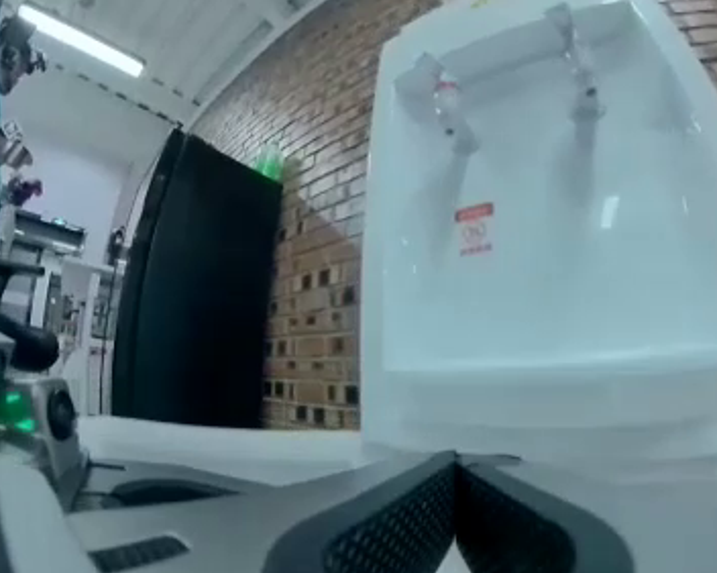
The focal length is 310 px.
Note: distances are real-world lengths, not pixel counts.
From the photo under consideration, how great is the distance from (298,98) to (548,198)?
4.357 ft

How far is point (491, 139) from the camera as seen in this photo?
0.237m

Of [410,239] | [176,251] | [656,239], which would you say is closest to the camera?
[656,239]

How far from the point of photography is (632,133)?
15.3 cm

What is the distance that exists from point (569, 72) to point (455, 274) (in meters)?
0.209

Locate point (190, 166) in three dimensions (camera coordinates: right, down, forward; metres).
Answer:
(-0.472, -0.322, 0.828)

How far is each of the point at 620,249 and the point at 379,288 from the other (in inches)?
7.11

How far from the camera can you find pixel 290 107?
1.261 metres

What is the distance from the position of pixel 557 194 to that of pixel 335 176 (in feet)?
2.613

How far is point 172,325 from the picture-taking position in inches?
30.13

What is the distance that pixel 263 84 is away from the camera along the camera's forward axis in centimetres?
159.0

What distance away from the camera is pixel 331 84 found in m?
1.091

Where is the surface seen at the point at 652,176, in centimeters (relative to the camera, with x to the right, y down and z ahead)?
(19.3, -8.1, 14.0)

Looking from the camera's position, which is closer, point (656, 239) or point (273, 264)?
point (656, 239)

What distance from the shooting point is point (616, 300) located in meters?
0.148

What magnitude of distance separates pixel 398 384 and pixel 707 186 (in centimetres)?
25.7

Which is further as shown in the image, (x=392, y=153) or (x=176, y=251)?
(x=176, y=251)

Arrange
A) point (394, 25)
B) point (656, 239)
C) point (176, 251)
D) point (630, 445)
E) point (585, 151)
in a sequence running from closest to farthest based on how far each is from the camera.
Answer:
point (630, 445)
point (656, 239)
point (585, 151)
point (176, 251)
point (394, 25)

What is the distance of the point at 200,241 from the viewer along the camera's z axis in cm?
84.7

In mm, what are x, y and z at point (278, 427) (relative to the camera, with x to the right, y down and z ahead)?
(-246, 396, 868)

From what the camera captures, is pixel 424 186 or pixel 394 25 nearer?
pixel 424 186

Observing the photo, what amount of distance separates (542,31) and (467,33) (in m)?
0.075

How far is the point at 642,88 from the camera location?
0.146 metres
